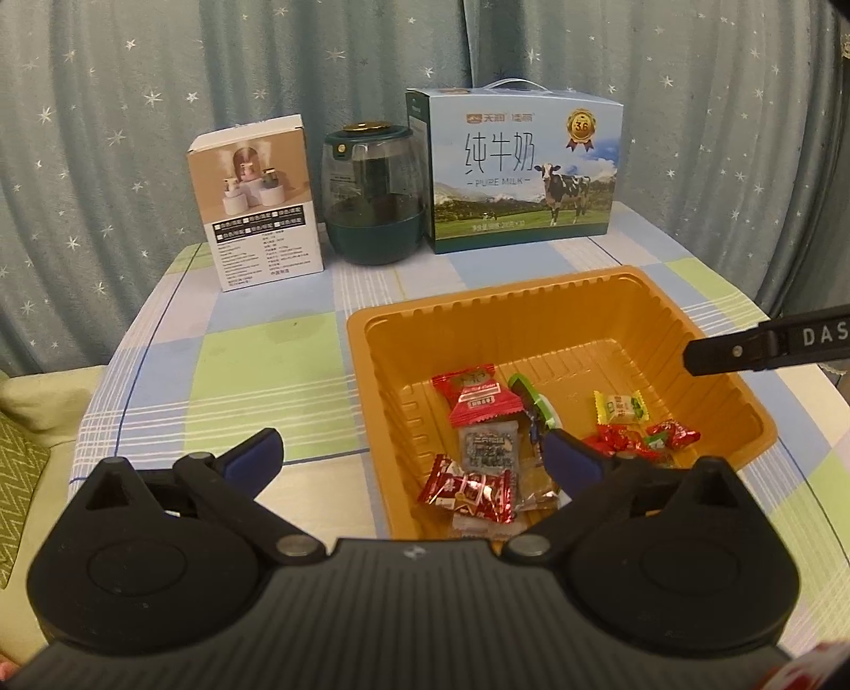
Question: the gray packet at pixel (489, 451) vs the milk box at pixel (516, 170), which is further away
Return JSON.
Answer: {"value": "milk box"}

Question: Quick check: width of the green jar at pixel (375, 197), in cm? A rough figure will do. Return JSON.
Answer: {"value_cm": 11}

Question: For this photo, is the green jar at pixel (375, 197) or the red striped candy at pixel (468, 489) closer to the camera? Return JSON.
Answer: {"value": "red striped candy"}

Question: How far from the green jar at pixel (375, 197) is the red striped candy at pixel (468, 489), in cm? A rough figure will do. Return JSON.
Answer: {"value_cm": 34}

